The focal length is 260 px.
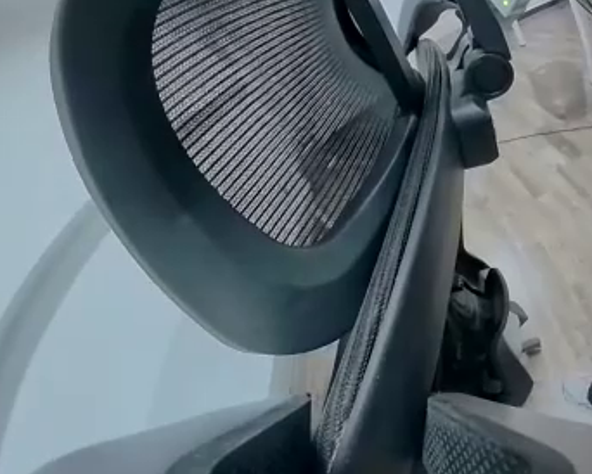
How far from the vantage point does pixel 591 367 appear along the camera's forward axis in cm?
41.5

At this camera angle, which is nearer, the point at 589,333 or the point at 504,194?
the point at 589,333

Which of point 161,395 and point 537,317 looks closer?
point 537,317

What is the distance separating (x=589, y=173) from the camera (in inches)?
28.24

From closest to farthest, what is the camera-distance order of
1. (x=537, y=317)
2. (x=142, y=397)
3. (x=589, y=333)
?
1. (x=589, y=333)
2. (x=537, y=317)
3. (x=142, y=397)

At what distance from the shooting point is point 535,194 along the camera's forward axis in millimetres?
910

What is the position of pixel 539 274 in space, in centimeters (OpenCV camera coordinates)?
(93.0, 12.4, 72.9)

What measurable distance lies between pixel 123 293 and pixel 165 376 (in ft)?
1.37

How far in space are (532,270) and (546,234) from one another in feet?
0.62

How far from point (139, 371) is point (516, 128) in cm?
240.2

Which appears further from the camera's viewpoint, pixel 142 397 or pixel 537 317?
pixel 142 397

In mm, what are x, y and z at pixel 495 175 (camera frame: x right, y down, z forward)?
(1075, -377, 1167)

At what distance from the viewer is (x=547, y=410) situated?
0.46 meters

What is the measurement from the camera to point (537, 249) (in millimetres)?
781

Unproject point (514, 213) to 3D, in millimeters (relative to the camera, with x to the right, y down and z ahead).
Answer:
(1006, -140, 955)

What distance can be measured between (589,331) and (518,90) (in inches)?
71.57

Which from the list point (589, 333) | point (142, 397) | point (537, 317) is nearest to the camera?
point (589, 333)

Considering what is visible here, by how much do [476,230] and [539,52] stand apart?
204.4 cm

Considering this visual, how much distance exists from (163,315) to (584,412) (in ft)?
5.71

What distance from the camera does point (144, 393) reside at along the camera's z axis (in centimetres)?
98.1

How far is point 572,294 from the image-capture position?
582mm

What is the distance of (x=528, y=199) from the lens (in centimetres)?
92.8

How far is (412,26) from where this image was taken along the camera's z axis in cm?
27.8
